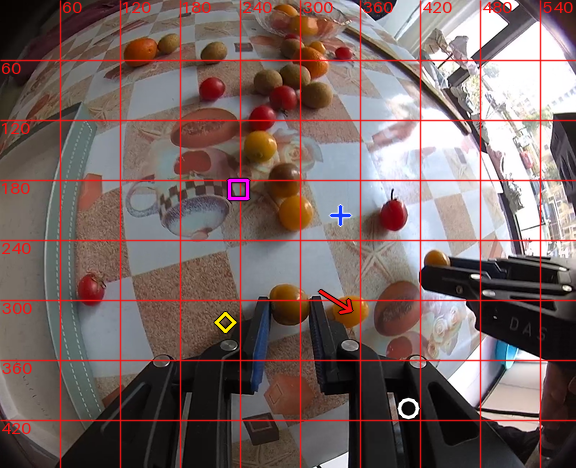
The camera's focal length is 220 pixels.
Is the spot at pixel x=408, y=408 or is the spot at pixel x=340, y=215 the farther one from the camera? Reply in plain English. Of the pair the spot at pixel x=408, y=408 and the spot at pixel x=340, y=215, the one farther out is the spot at pixel x=340, y=215.
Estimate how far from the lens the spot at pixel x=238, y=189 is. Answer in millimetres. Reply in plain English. The z-distance from the camera to the spot at pixel x=238, y=189 is 139 millimetres.
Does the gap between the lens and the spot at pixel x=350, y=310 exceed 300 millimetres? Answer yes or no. No.
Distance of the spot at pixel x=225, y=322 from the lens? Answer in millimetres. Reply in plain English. The spot at pixel x=225, y=322 sits 123 millimetres from the camera.
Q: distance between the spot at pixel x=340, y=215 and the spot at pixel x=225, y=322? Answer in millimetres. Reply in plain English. distance from the spot at pixel x=340, y=215 to the spot at pixel x=225, y=322 is roughly 104 millimetres
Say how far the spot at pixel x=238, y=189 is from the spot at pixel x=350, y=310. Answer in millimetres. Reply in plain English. Measured point to point, the spot at pixel x=238, y=189 and the spot at pixel x=350, y=310 are 104 millimetres apart.
